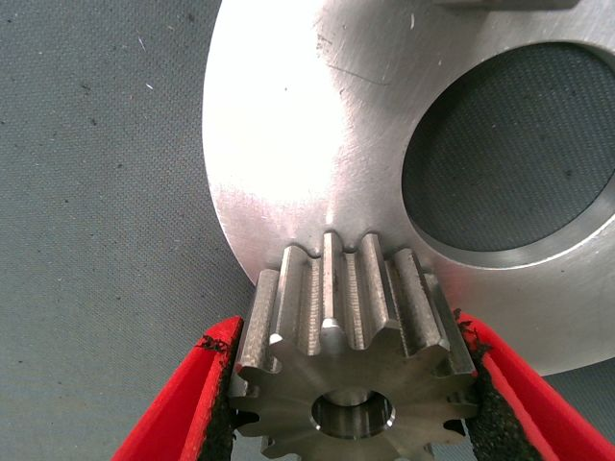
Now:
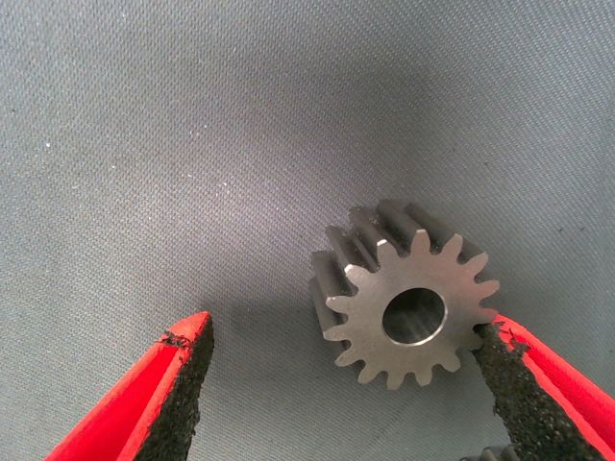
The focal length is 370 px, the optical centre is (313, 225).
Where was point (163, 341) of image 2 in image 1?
on the gripper
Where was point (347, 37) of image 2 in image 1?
out of view
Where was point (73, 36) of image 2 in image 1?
out of view
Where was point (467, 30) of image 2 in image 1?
out of view
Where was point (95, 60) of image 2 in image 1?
out of view
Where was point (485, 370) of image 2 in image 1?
on the gripper
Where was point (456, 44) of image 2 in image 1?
out of view
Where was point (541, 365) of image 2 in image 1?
on the gripper
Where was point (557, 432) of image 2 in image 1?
on the gripper
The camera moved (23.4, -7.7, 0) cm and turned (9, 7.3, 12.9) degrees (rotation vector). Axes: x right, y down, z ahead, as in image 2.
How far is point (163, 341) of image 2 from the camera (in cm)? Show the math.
Match in image 1: it moves with the camera, so can't triangulate
Depth by eye: about 8.5 cm
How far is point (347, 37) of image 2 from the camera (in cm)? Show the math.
Match in image 1: out of view, so can't triangulate
Depth by eye: about 8.8 cm
